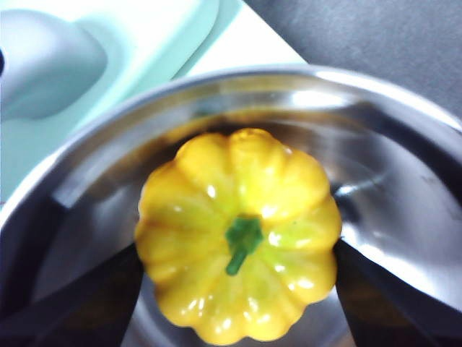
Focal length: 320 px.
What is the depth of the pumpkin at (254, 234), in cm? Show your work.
Physical size ≈ 6.5 cm
Endpoints: (135, 245), (340, 227)
Size in the image = sqrt((340 - 135)^2 + (245 - 227)^2) = 206 px
Distance = focal length * physical size / size in the image = 320 * 6.5 / 206 = 10.1 cm
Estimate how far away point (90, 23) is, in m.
0.122
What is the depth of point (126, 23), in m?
0.122
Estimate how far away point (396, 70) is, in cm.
21.3
